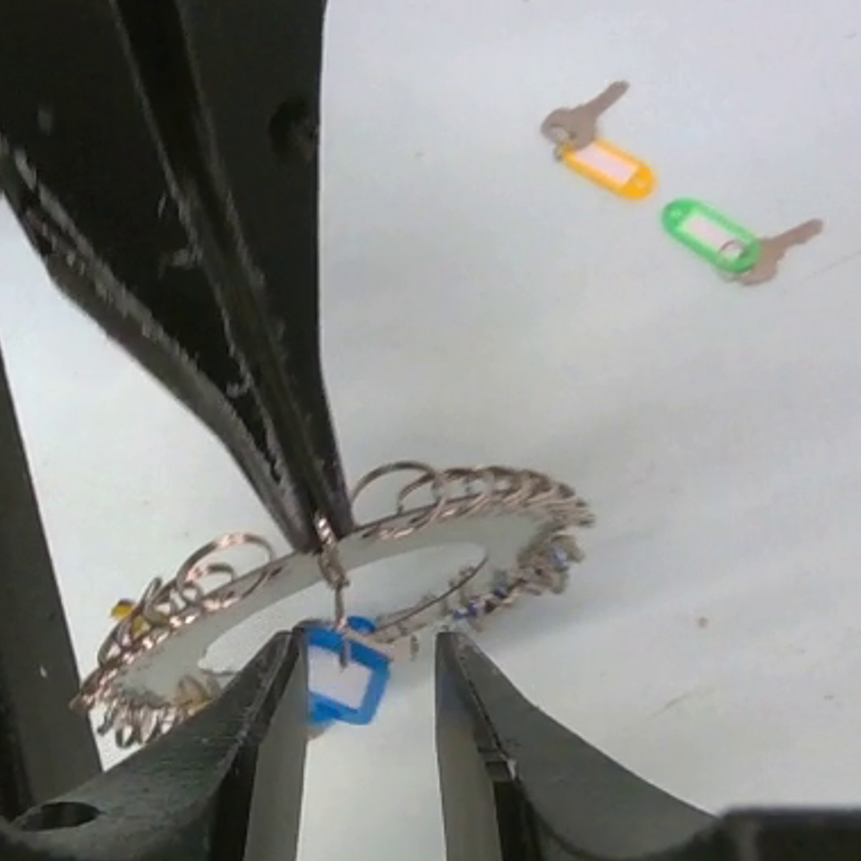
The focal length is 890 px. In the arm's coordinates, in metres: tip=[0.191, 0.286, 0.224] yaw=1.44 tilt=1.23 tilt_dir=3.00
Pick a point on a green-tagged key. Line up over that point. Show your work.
Green-tagged key: at (708, 232)
Where the gripper would land: (375, 773)
Gap right in the image ≈ 0.159 m
Gap up in the image ≈ 0.246 m
Image right, in the arm's axes = (cos(yaw), sin(yaw)) = (cos(1.44), sin(1.44)) = (0.130, 0.991)
Image up, in the arm's axes = (-sin(yaw), cos(yaw)) = (-0.991, 0.130)
Move = gap right × image right + gap up × image up = 0.159 × (0.130, 0.991) + 0.246 × (-0.991, 0.130) = (-0.223, 0.190) m
New position = tip + move = (0.191, 0.286) + (-0.223, 0.190) = (-0.032, 0.476) m
Length of the move = √((-0.223)² + 0.190²) = 0.293 m
Lined up already (within 0.02 m)? 0.293 ≥ 0.02, so no
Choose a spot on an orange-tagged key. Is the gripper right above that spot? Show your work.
Orange-tagged key: at (606, 164)
Where the gripper would land: (375, 773)
Gap right in the image ≈ 0.114 m
Gap up in the image ≈ 0.285 m
Image right, in the arm's axes = (cos(yaw), sin(yaw)) = (cos(1.44), sin(1.44)) = (0.130, 0.991)
Image up, in the arm's axes = (-sin(yaw), cos(yaw)) = (-0.991, 0.130)
Move = gap right × image right + gap up × image up = 0.114 × (0.130, 0.991) + 0.285 × (-0.991, 0.130) = (-0.268, 0.150) m
New position = tip + move = (0.191, 0.286) + (-0.268, 0.150) = (-0.077, 0.436) m
Length of the move = √((-0.268)² + 0.150²) = 0.307 m
Lined up (within 0.02 m)? 0.307 ≥ 0.02, so no
